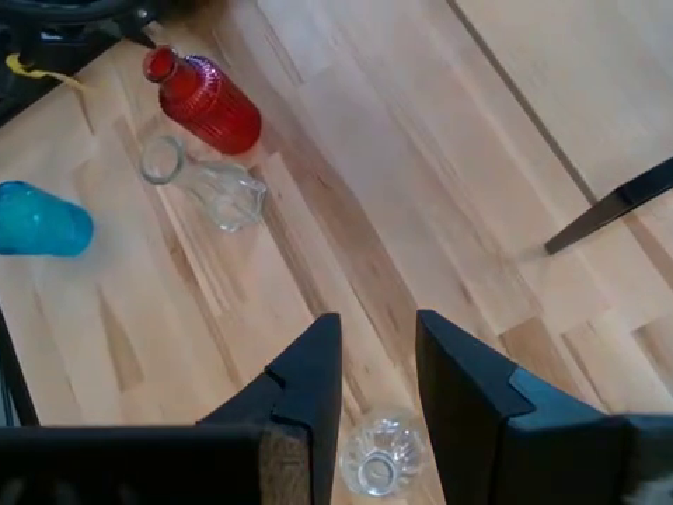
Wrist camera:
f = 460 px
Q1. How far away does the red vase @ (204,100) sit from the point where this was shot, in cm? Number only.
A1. 37.1

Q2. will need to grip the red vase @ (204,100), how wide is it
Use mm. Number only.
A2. 55

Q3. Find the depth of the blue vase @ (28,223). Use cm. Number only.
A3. 41.7

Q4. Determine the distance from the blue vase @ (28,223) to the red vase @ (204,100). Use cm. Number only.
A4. 20.6

